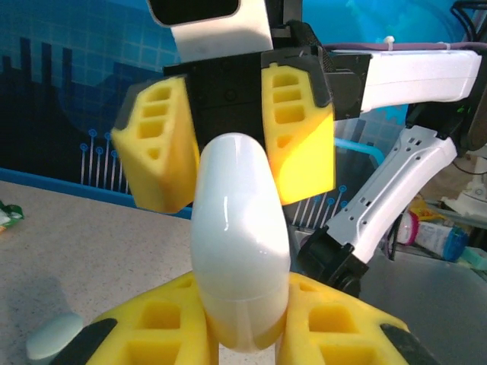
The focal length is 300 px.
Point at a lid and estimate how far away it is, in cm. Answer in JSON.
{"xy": [457, 239], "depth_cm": 74.5}
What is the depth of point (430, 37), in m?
0.62
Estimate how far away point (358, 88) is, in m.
0.24
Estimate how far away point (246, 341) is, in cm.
6.5
